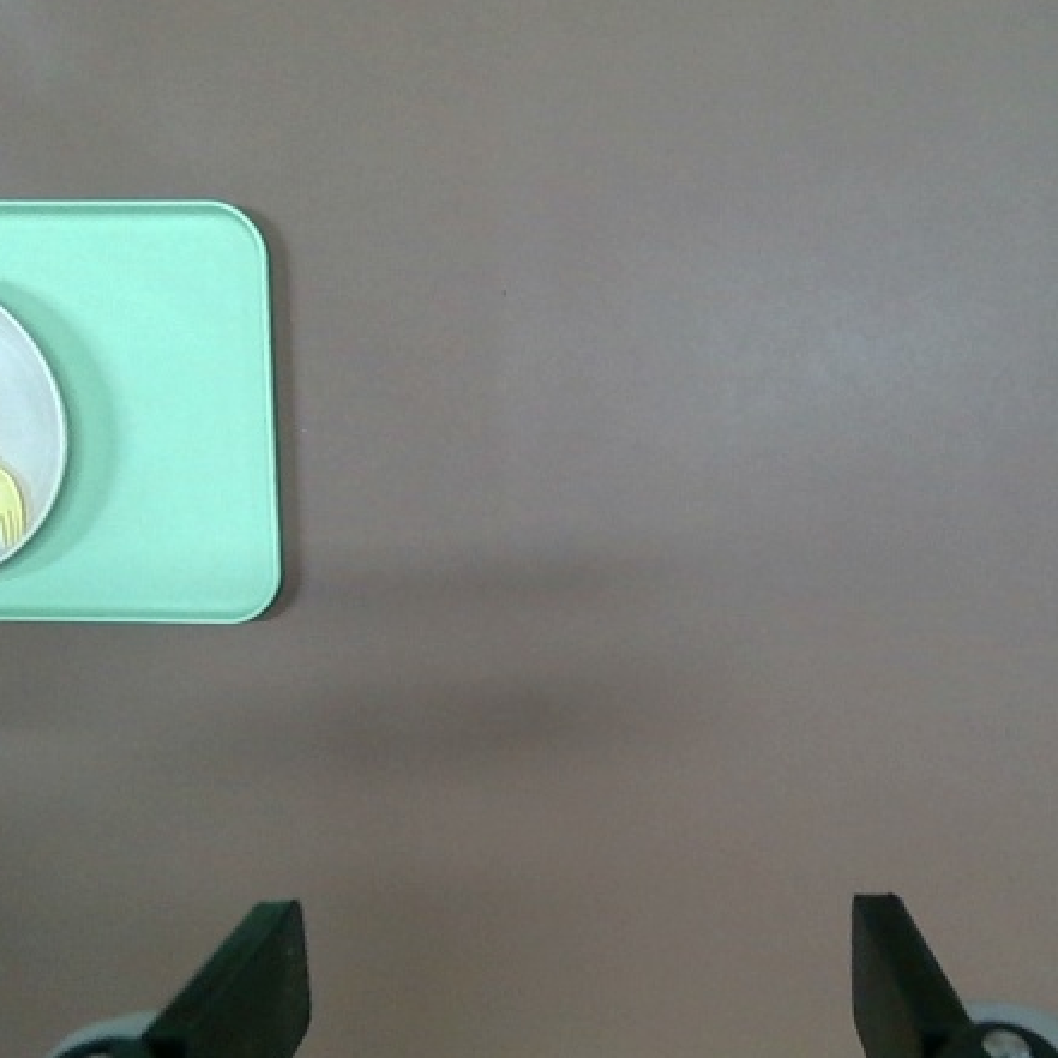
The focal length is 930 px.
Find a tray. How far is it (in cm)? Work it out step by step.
Location: (137, 293)
Endpoints: (74, 202), (74, 620)
Size in the image = 620 − 202 = 418 px
True size ≈ 26.8 cm
Distance from the camera = focal length × true size / size in the image = 930 × 26.8 / 418 = 59.6 cm
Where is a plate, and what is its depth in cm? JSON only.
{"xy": [3, 375], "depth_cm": 59.3}
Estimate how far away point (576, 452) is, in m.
0.594
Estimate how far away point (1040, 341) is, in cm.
57.4
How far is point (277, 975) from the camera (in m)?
0.137
